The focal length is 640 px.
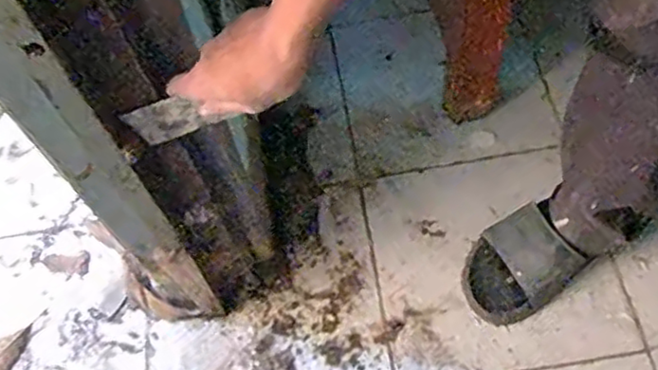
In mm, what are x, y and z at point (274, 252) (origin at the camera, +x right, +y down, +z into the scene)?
(-72, 90, 855)

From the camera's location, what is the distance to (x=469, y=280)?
783 millimetres

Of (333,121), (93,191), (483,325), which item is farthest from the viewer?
(333,121)

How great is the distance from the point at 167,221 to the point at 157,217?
12 millimetres

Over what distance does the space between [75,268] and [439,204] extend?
1.660ft

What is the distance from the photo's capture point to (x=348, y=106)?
3.149ft

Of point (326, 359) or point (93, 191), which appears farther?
point (326, 359)

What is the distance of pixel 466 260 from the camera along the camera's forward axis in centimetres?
81.3

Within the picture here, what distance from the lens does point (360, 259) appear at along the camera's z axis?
0.852 m

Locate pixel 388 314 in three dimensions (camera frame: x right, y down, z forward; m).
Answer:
(0.075, 0.164, 0.803)

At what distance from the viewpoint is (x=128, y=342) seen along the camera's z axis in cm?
82.2

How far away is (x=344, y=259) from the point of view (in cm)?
85.4

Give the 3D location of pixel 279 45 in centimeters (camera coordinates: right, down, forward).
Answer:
(-3.2, -9.2, 42.7)

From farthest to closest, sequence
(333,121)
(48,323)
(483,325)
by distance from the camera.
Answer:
(333,121) → (48,323) → (483,325)

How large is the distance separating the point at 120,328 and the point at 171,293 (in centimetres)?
8.6

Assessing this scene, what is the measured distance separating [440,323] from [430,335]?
0.020 m

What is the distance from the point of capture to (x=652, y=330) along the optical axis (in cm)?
76.0

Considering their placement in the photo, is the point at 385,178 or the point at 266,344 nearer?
the point at 266,344

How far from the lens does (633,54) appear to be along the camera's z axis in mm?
542

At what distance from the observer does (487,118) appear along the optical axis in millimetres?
930

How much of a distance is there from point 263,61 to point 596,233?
0.476m

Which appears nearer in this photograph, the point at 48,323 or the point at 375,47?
the point at 48,323

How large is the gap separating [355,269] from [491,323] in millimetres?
189
